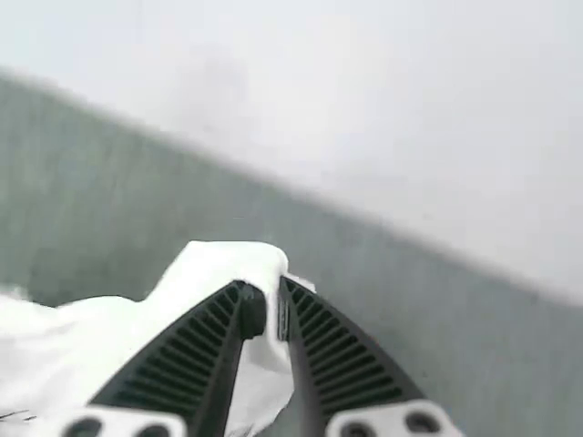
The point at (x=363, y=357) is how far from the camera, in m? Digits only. 0.095
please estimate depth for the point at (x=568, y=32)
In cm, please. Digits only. 31.1
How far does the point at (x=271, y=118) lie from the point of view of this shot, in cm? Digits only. 44.5
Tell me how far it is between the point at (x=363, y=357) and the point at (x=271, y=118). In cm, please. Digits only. 38.0
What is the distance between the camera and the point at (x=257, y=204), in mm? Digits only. 474
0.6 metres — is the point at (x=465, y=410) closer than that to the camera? yes
